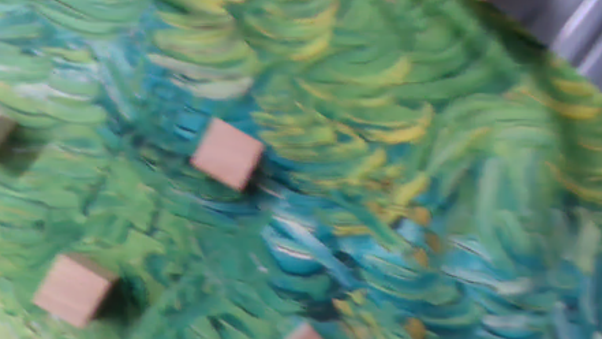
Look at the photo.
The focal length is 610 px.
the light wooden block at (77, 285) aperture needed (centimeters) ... 3.1
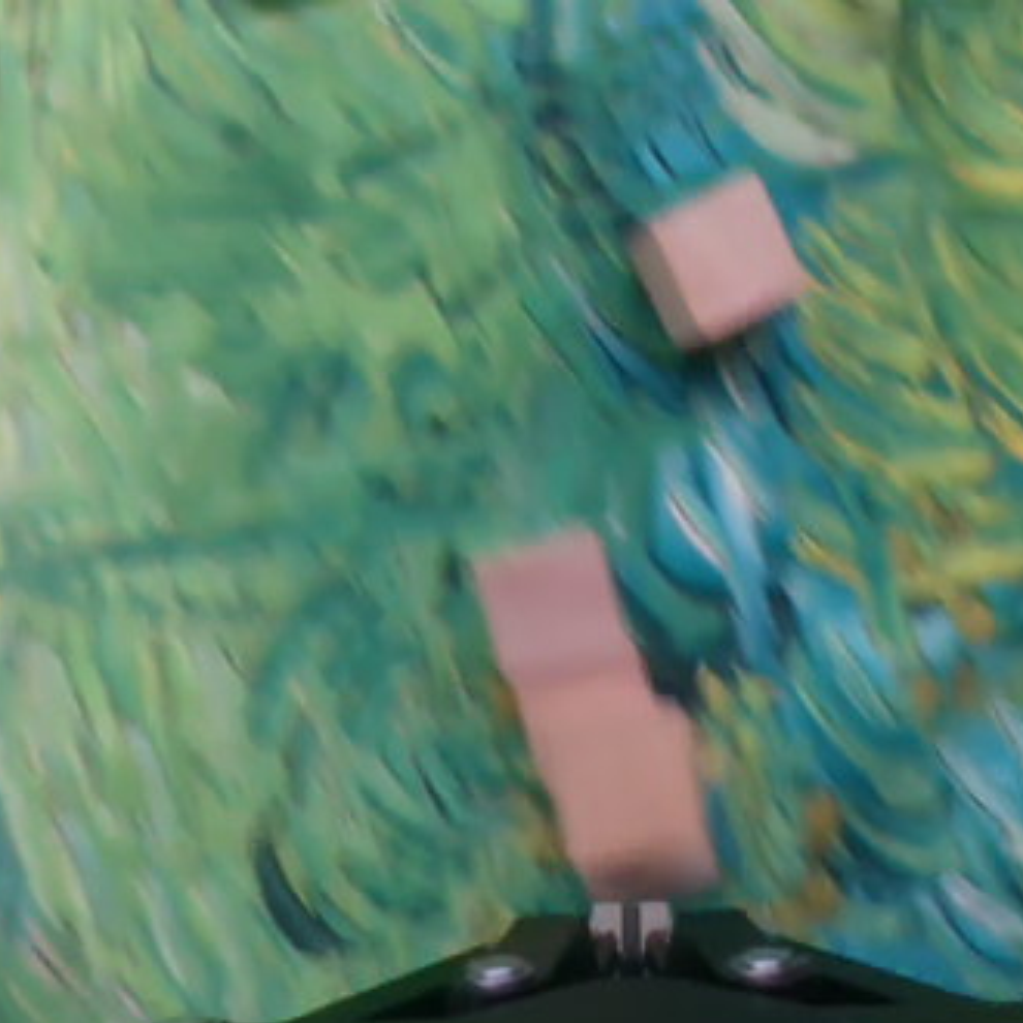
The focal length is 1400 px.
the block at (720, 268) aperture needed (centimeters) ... 3.6
